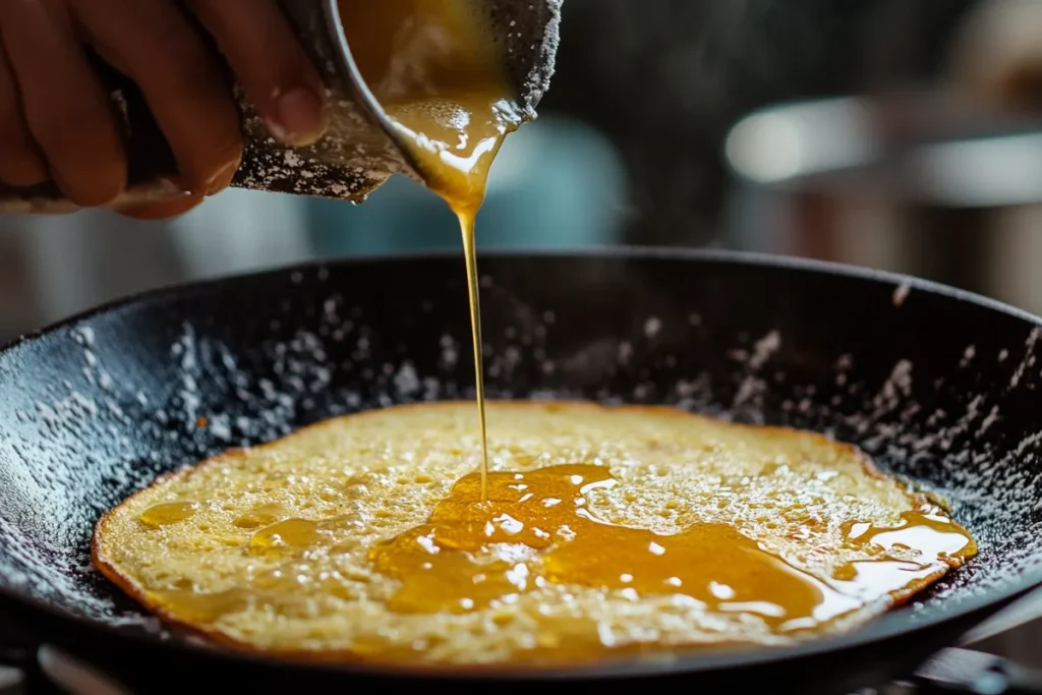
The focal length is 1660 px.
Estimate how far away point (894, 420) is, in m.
0.420
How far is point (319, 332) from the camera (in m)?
0.445
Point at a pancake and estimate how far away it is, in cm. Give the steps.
Location: (529, 545)
Opposite edges: (92, 545), (967, 532)
Apparent size = √((967 - 92)² + (545 - 532)²) = 875 px
True size ≈ 19.5 cm
Distance = focal length · true size / apparent size = 1660 · 19.5 / 875 = 37.0 cm
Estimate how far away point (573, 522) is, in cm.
37.2
